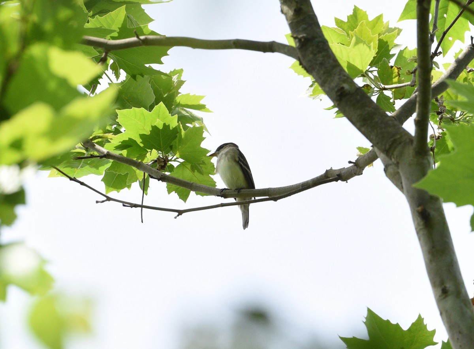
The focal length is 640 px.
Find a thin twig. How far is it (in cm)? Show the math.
Pixel: (192, 209)
Edge pixels: (55, 168), (337, 180)
Size in the image = sqrt((337 - 55)^2 + (180 - 168)^2) = 282 px
True size: about 47.2 cm
Distance = focal length * true size / size in the image = 640 * 47.2 / 282 = 107.1 cm
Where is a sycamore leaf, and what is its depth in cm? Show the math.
Pixel: (138, 54)
Edge pixels: (120, 26), (152, 74)
Size in the image = sqrt((152 - 120)^2 + (74 - 26)^2) = 58 px
True size: about 10.6 cm
Distance = focal length * true size / size in the image = 640 * 10.6 / 58 = 117.0 cm
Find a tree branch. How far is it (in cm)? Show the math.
Pixel: (234, 194)
Edge pixels: (94, 156), (358, 175)
Size in the image = sqrt((358 - 94)^2 + (175 - 156)^2) = 265 px
True size: about 45.1 cm
Distance = focal length * true size / size in the image = 640 * 45.1 / 265 = 108.9 cm
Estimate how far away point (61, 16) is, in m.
0.58
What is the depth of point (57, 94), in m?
0.55
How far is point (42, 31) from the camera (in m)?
0.57
